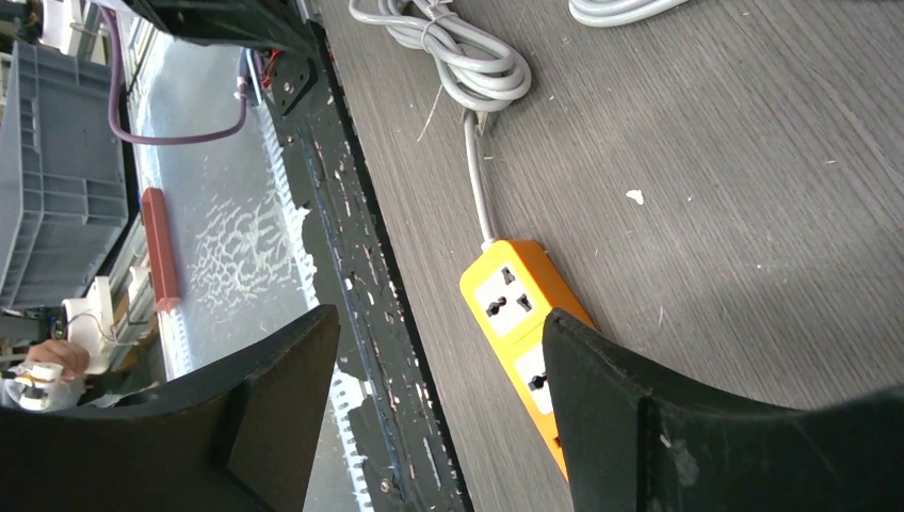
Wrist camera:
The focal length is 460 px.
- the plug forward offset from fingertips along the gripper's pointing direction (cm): 7.8
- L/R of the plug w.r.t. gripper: right
